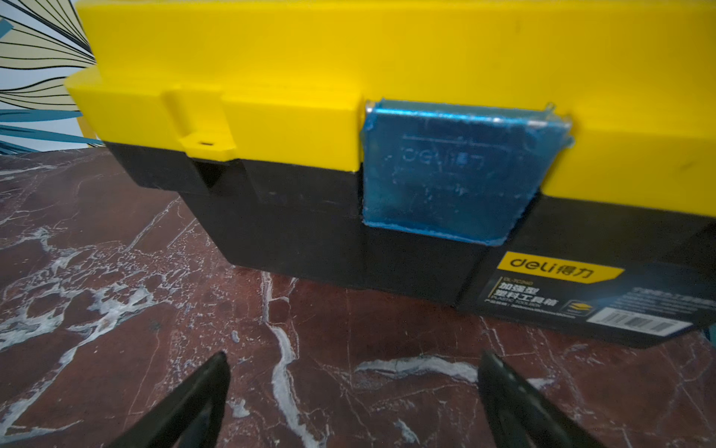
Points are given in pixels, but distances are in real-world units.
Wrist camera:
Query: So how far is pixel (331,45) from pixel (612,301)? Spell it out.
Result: Nineteen centimetres.
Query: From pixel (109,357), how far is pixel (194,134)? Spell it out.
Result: Nineteen centimetres.
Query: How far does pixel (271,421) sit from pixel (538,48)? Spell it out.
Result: Twenty-two centimetres.
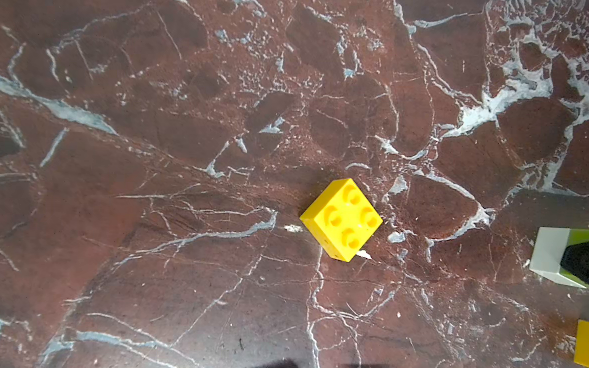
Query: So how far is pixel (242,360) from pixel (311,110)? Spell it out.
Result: Fourteen centimetres.
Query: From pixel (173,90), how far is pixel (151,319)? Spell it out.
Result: Twelve centimetres.
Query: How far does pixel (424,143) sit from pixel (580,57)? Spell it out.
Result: Seventeen centimetres.
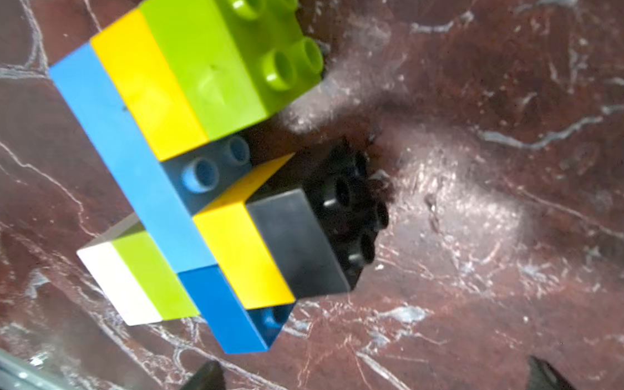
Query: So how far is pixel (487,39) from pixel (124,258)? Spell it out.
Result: Thirteen centimetres.
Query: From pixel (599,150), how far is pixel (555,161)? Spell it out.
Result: One centimetre.
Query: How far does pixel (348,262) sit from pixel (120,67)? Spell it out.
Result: Seven centimetres.
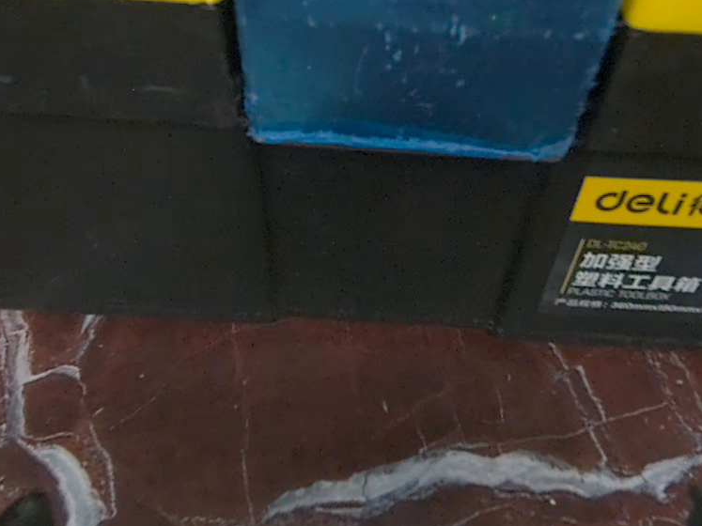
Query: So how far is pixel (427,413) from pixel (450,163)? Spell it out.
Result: Nine centimetres.
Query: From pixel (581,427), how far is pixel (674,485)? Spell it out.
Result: Three centimetres.
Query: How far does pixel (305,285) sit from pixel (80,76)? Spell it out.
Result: Nine centimetres.
